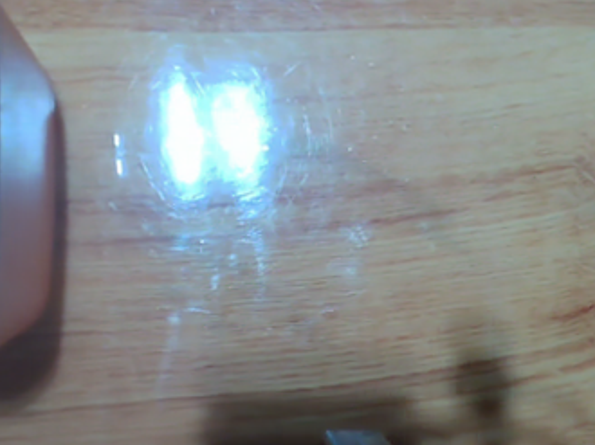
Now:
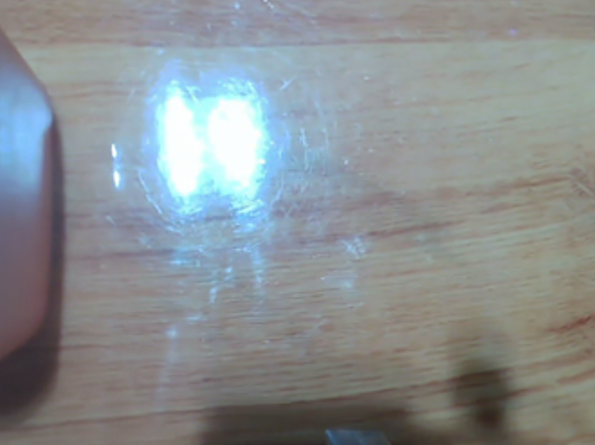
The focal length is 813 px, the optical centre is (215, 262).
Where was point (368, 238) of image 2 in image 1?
[371, 226]
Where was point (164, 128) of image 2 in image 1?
[167, 114]
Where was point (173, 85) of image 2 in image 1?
[177, 71]
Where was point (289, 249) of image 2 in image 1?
[292, 236]
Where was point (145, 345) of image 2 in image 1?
[147, 331]
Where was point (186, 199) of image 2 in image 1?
[189, 185]
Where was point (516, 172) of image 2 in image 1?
[520, 159]
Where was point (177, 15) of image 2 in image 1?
[181, 0]
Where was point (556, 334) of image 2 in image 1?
[558, 322]
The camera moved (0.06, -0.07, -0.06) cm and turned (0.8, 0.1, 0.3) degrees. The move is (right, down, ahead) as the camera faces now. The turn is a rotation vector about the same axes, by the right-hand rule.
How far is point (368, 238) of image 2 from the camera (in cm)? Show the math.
Same point in image 1: (371, 226)
Lens distortion: small
Corrected for the turn = (371, 226) rotated by (-0.8, -0.1, -0.3) degrees = (369, 237)
Parallax in x = 369 - 368 = 1 px, too small to triangulate
Depth by eye ≈ 39.7 cm
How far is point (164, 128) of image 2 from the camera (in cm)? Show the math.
Same point in image 1: (167, 114)
Lens distortion: small
Corrected for the turn = (167, 114) rotated by (-0.8, -0.1, -0.3) degrees = (165, 126)
Parallax in y = 126 - 128 = -2 px, too small to triangulate
Depth by eye ≈ 39.8 cm
